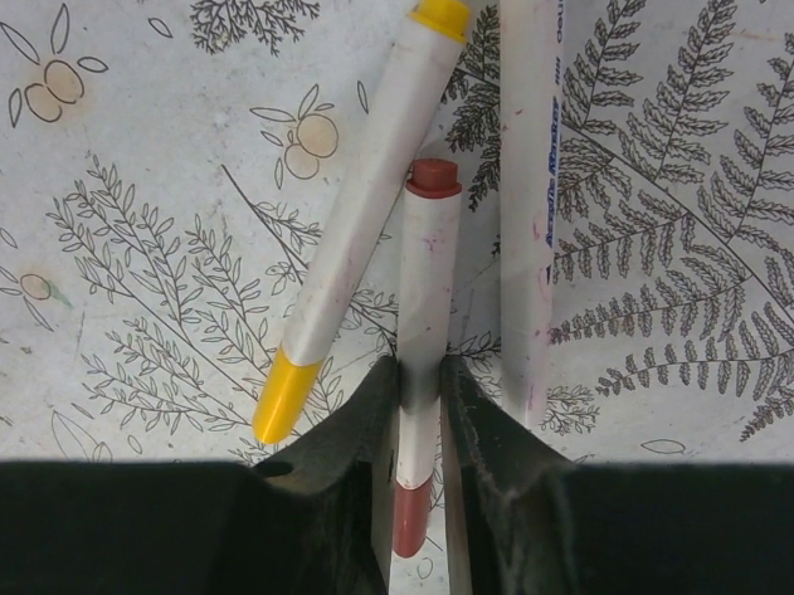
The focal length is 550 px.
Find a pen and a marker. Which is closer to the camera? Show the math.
Pen: pixel (530, 336), depth ≈ 13.1 cm
Marker: pixel (430, 40), depth ≈ 11.0 cm
Comparison: 11.0 < 13.1
Closer: marker
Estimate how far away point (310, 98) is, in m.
0.124
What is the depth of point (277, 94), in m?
0.124
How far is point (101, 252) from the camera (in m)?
0.145
